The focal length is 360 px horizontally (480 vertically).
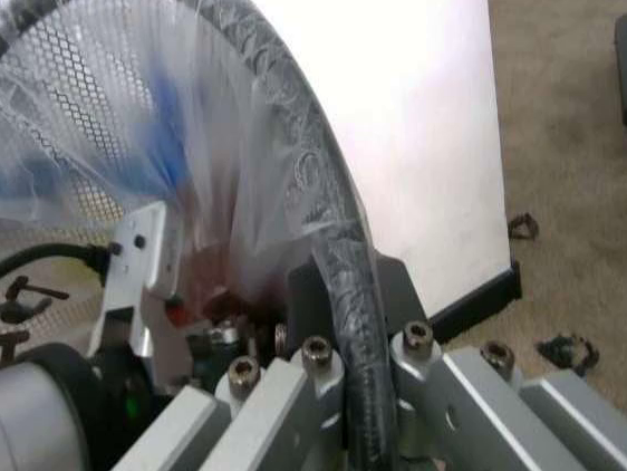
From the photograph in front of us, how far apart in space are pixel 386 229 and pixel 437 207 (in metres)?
0.080

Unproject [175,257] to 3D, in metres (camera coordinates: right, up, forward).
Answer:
(-0.075, -0.009, 0.193)

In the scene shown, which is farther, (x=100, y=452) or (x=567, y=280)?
(x=567, y=280)

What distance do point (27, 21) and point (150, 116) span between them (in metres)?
0.048

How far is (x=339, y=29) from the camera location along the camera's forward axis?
43.0 cm

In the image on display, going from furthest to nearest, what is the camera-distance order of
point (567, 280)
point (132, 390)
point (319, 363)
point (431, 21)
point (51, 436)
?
point (567, 280)
point (431, 21)
point (132, 390)
point (51, 436)
point (319, 363)

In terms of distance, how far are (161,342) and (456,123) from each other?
1.469ft

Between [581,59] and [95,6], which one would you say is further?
[581,59]

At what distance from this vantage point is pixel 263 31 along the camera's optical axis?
0.103m

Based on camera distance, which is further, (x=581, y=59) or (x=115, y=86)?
(x=581, y=59)

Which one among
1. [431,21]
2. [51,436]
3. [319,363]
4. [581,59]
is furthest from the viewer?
[581,59]

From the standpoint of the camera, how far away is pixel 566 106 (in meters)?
0.953

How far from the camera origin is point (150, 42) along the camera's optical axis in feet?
0.426

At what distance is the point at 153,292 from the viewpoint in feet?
0.605

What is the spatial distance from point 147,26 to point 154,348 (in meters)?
0.109

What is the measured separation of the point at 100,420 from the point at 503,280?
2.002ft

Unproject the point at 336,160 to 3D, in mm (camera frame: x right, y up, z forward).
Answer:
(6, 15, 97)

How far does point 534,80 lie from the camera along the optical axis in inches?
43.19

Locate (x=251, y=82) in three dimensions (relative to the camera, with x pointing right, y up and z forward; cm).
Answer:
(-1.8, 3.3, 10.5)

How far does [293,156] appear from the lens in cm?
10.0

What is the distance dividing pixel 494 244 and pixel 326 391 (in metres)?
0.572

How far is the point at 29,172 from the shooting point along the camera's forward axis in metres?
0.166

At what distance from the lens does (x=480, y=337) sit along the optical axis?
59.8 cm
